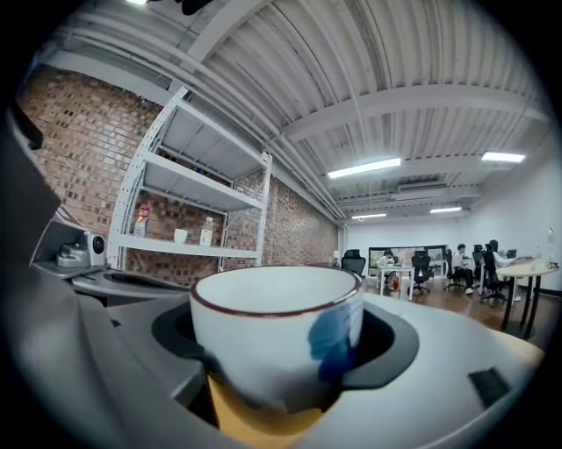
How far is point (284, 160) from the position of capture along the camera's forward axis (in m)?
1.960

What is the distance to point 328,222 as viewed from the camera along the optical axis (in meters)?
4.317

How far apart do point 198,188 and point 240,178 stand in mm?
854

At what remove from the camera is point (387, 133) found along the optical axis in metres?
1.457

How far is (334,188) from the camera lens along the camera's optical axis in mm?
3367

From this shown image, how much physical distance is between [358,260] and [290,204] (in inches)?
60.84

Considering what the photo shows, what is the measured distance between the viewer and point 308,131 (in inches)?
58.56

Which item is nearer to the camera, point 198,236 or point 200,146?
point 200,146

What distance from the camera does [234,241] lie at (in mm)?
1493

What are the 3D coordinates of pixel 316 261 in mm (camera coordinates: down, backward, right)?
(1002, -3374, 921)

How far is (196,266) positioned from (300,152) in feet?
7.656

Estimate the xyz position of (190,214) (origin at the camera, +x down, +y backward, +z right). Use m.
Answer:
(-0.092, -1.118, -0.863)

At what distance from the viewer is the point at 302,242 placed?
2806 millimetres

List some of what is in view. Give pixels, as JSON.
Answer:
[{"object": "cup", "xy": [277, 338]}]

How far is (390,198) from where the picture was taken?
293.9 centimetres

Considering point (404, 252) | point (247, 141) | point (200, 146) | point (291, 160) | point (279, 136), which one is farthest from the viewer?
point (404, 252)

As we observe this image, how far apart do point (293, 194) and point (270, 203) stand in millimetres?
745

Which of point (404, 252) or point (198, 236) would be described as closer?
point (198, 236)
